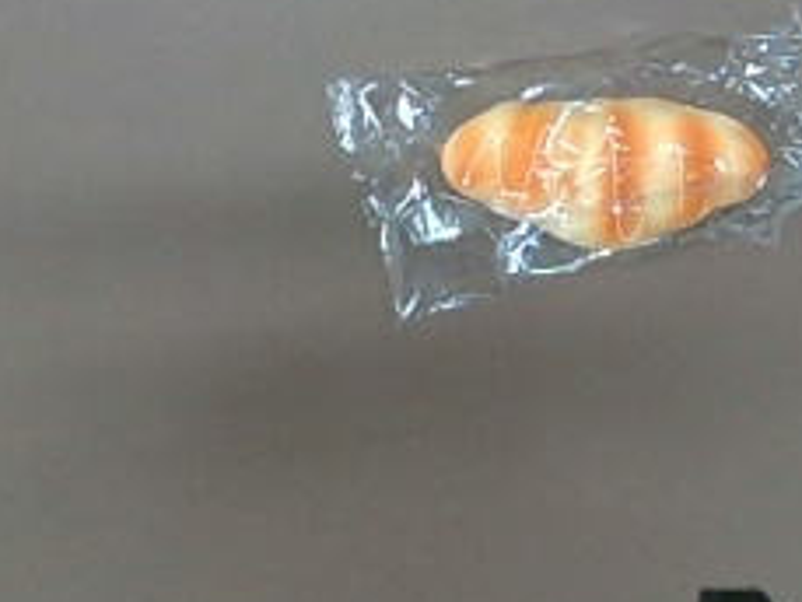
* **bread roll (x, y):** <597, 166>
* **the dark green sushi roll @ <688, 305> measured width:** not in this picture
